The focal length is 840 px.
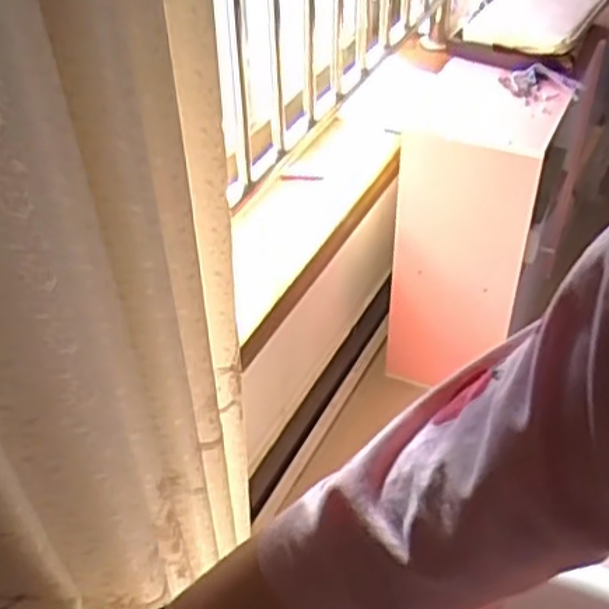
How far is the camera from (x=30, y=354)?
1.527 ft

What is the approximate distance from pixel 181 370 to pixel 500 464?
0.417m

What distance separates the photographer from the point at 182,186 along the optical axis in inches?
25.02

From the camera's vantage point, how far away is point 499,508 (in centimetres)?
28.0

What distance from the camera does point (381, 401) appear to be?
1.865 meters

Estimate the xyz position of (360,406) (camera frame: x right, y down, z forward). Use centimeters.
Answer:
(12.3, 22.5, 182.8)

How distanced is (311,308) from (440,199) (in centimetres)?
29.9

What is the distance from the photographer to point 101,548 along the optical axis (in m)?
0.587

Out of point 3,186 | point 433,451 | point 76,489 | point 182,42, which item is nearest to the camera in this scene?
point 433,451

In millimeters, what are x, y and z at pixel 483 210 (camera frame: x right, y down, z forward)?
(318, -166, 1482)

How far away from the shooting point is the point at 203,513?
783 mm

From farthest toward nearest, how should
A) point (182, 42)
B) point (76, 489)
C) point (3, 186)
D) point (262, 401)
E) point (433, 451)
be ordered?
point (262, 401) → point (182, 42) → point (76, 489) → point (3, 186) → point (433, 451)

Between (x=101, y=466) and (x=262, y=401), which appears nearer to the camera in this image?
(x=101, y=466)

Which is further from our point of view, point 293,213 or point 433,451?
point 293,213

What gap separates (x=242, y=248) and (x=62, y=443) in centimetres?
104.1

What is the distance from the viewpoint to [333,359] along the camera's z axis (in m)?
1.686

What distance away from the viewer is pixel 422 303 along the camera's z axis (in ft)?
5.351

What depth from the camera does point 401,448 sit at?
32.7 cm

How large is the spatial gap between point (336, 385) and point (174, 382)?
1.084 m

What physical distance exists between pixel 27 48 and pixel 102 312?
0.178 metres

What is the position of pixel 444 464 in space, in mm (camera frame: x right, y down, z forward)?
(50, 58, 297)

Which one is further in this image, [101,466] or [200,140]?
[200,140]

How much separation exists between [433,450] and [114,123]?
0.310m
